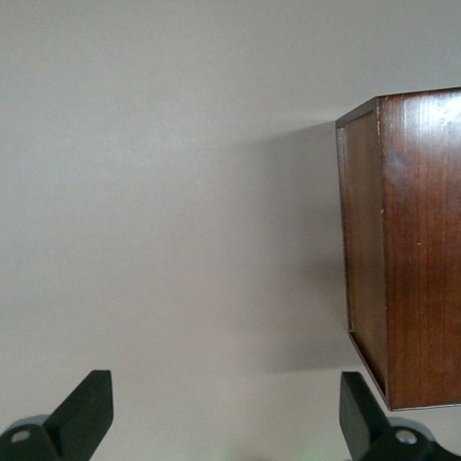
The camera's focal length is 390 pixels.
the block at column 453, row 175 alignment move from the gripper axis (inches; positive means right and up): +8.4, +4.4
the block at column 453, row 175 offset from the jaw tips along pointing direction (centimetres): 23.6
